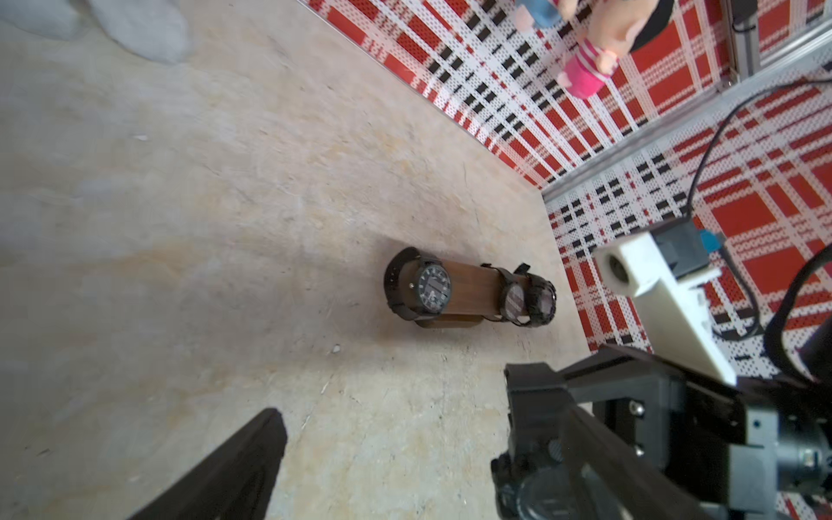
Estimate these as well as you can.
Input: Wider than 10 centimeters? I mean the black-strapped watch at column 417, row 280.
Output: no
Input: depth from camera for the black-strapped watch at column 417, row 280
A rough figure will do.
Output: 0.25 meters
